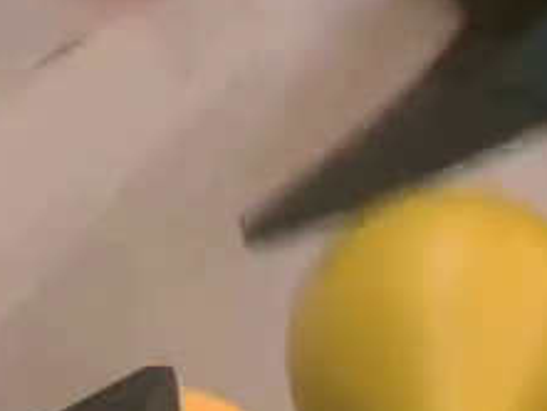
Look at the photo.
Please determine how far apart pixel (x=283, y=300) and pixel (x=394, y=335) are. Measure in cm. -> 22.4
Please report the distance between the lens and pixel (x=11, y=256). Measure in cm. -> 26.1
Is pixel (x=164, y=157) nearer the camera than pixel (x=498, y=266) is? -> no
Camera distance of pixel (x=283, y=300)? Measure in cm. -> 31.5
